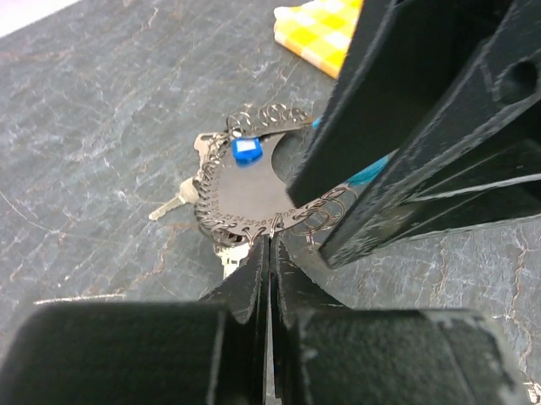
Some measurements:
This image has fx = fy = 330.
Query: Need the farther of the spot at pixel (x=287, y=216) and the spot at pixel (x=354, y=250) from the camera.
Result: spot at pixel (x=287, y=216)
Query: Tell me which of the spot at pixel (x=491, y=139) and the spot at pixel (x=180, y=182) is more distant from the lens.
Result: spot at pixel (x=180, y=182)
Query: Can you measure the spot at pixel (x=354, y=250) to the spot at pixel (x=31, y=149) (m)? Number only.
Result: 0.335
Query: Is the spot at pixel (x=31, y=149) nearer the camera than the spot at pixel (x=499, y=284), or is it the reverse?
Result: spot at pixel (x=499, y=284)
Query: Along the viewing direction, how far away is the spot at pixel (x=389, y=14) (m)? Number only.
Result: 0.101
